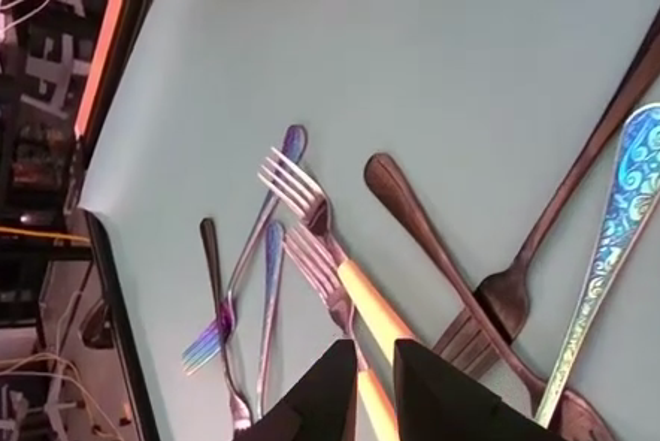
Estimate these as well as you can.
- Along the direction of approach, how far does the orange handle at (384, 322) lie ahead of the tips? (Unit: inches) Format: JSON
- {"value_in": 4.6}
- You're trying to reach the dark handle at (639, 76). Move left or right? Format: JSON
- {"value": "right"}
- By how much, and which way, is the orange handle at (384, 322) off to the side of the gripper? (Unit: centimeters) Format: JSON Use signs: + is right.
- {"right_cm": 1.8}
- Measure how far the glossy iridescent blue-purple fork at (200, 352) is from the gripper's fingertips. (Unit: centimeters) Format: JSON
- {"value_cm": 30.9}
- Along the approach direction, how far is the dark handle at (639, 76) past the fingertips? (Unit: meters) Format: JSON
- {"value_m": 0.077}
